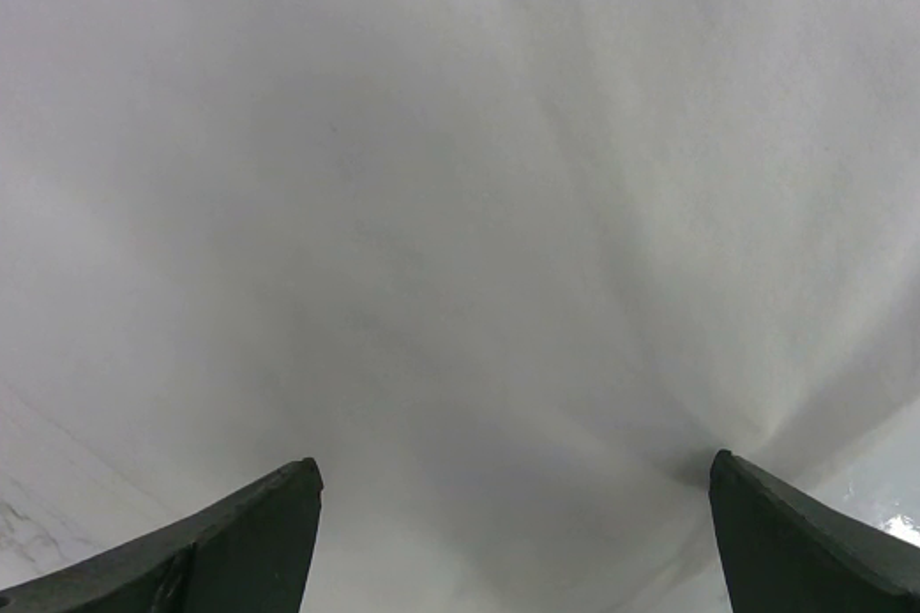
Query: I need to line up with the white cloth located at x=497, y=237. How far sideways? In cm, please. Digits only. Count right as positive.
Result: -0.3
